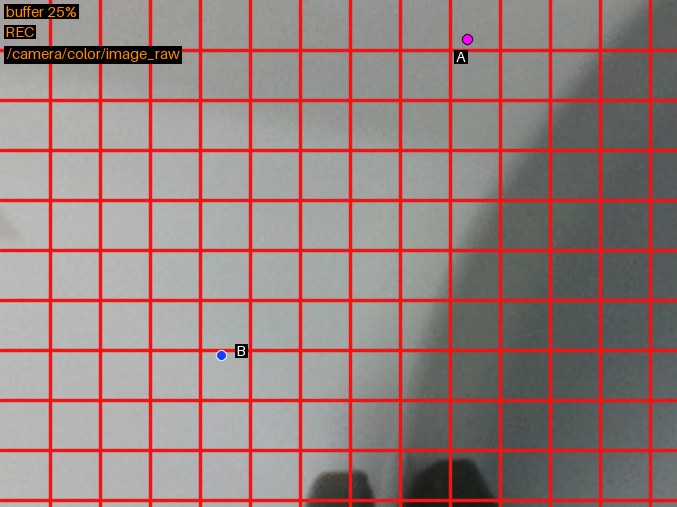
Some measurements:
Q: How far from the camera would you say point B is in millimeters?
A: The depth at point B is 123mm.
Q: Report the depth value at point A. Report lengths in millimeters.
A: From where the picture was taken, point A is about 115mm away.
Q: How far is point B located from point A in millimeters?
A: In the real scene, point B and point A are separated by 44mm, point to point.
